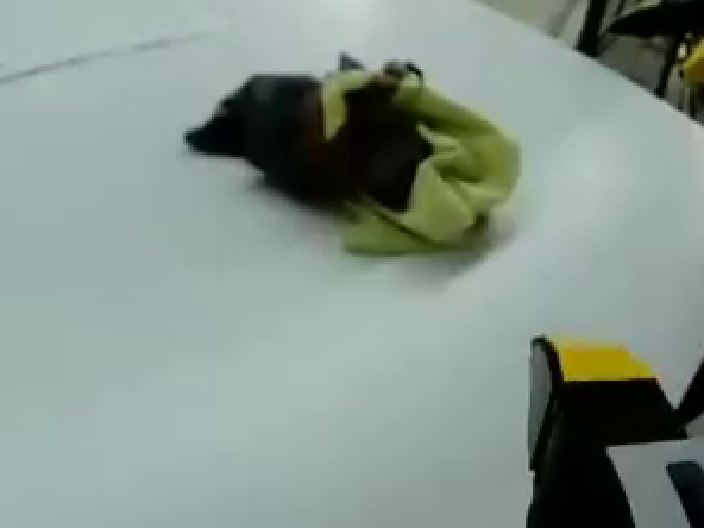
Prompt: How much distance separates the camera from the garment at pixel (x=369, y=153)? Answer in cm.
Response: Roughly 31.0 cm from the viewpoint.

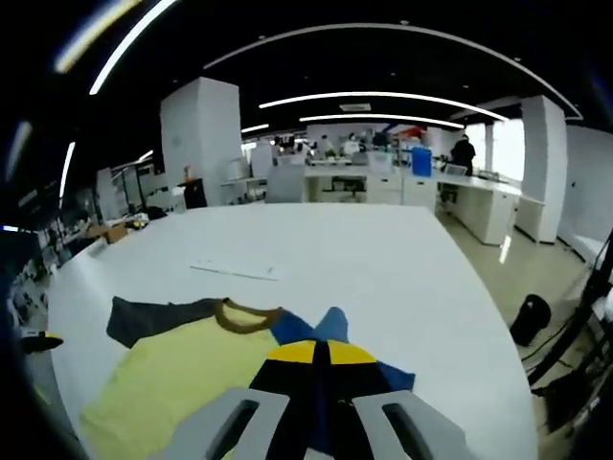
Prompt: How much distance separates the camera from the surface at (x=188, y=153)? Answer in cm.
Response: Roughly 226.4 cm from the viewpoint.

